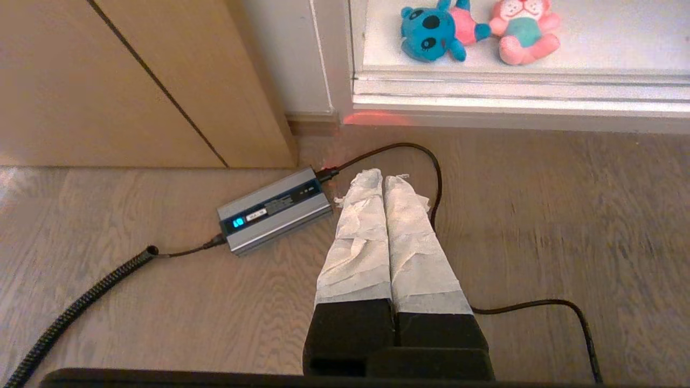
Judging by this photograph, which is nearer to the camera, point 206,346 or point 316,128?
point 206,346

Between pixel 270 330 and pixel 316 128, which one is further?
pixel 316 128

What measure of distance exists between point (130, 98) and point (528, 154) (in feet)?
2.709

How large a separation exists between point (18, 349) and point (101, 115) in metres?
0.529

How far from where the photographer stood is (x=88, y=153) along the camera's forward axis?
784 mm

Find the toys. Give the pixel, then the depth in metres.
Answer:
[431,29], 0.771 metres

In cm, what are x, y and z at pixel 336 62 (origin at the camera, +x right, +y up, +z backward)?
(-1.6, 26.5, -68.3)

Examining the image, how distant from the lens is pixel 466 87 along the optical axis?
31.85 inches

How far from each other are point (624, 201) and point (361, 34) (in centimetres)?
68.9

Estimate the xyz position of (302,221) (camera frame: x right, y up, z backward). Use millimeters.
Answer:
(-89, -48, -754)

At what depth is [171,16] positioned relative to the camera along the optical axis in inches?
17.26

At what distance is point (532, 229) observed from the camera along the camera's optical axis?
75.0cm

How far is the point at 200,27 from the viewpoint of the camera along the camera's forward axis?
452mm

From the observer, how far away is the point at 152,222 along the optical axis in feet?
2.680

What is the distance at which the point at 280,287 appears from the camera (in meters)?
0.740

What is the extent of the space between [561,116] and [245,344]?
2.793 feet

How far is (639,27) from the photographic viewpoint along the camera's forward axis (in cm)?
82.5
